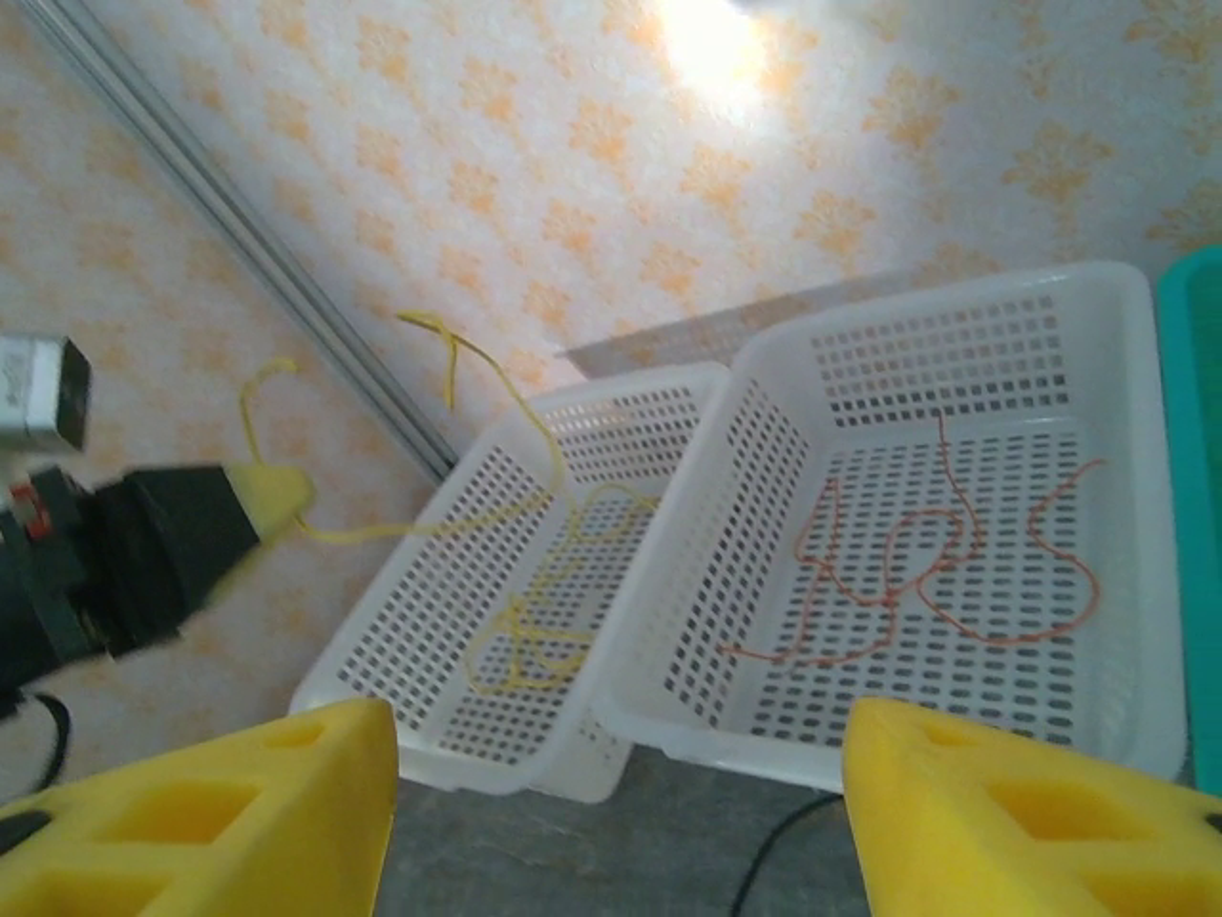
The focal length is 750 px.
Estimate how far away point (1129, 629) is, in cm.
31.6
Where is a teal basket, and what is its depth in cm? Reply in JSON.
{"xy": [1190, 291], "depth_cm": 41.0}
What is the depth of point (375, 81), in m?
0.61
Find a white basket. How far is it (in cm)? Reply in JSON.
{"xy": [1037, 363], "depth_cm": 49.6}
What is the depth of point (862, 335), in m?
0.55
